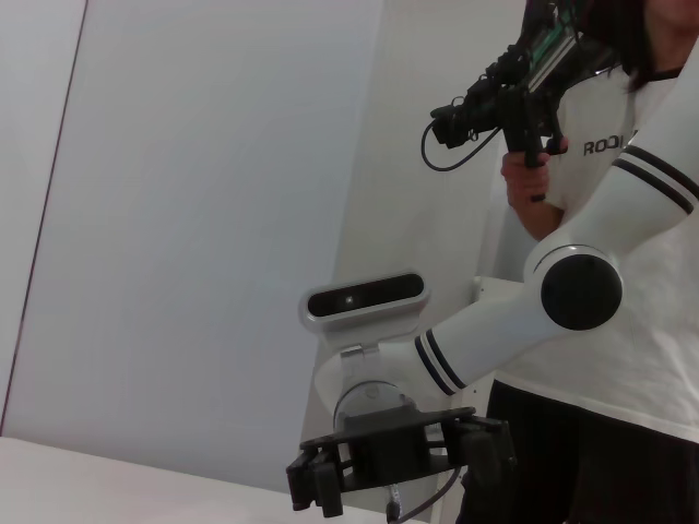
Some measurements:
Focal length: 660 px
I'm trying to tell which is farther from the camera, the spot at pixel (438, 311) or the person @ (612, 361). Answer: the spot at pixel (438, 311)
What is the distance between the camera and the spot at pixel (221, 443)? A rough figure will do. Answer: about 36 in
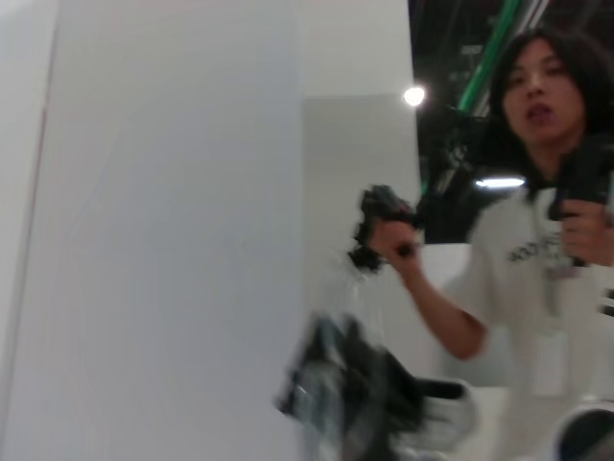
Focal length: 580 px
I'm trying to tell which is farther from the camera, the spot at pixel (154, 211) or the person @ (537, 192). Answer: the person @ (537, 192)
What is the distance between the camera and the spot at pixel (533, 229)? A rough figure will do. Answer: about 43 in
